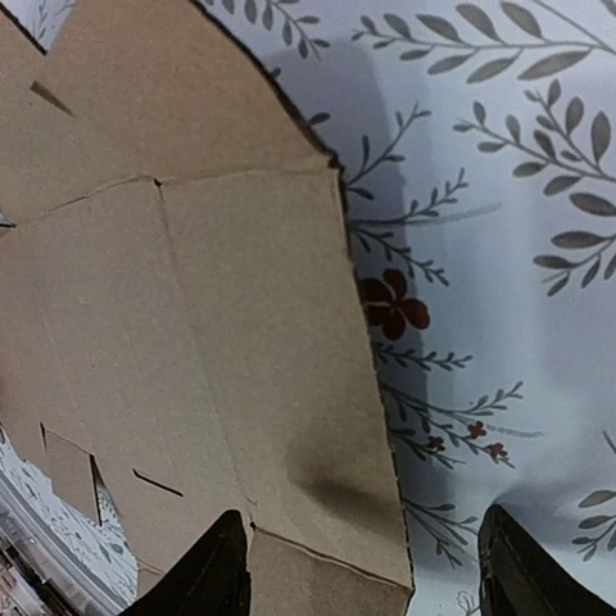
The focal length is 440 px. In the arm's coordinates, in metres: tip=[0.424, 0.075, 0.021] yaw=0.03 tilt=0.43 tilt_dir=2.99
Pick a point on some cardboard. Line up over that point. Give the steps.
Cardboard: at (157, 321)
Where the gripper would land: (377, 506)
Gap right in the image ~ -0.067 m
Gap up in the image ~ 0.039 m
Image right, in the arm's axes = (cos(yaw), sin(yaw)) = (cos(0.03), sin(0.03)) = (1.000, 0.030)
Image up, in the arm's axes = (-sin(yaw), cos(yaw)) = (-0.030, 1.000)
Move = gap right * image right + gap up * image up = -0.067 * (1.000, 0.030) + 0.039 * (-0.030, 1.000) = (-0.068, 0.037) m
Target = tip + move = (0.424, 0.075) + (-0.068, 0.037) = (0.356, 0.112) m
Distance to move = sqrt((-0.068)**2 + 0.037**2) = 0.077 m
Lined up to begin with (within 0.02 m)? 0.077 >= 0.02, so no
